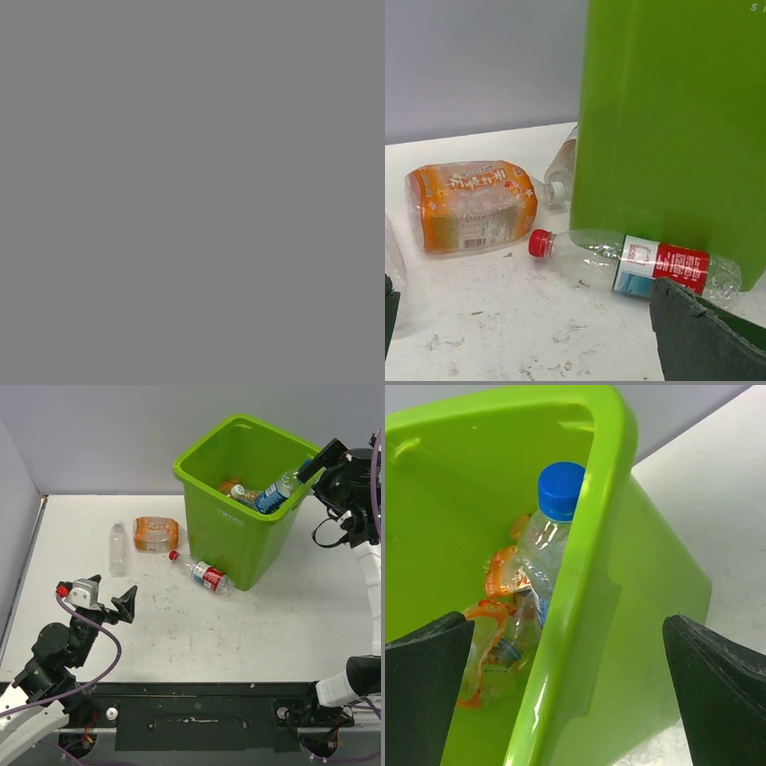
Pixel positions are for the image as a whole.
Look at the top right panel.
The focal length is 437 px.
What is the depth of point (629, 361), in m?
0.438
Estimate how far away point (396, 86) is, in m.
0.636
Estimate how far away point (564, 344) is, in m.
0.448
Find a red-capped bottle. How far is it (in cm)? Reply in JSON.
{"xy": [635, 265], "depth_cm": 45.6}
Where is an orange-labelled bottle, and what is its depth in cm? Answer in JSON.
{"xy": [469, 204], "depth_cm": 50.1}
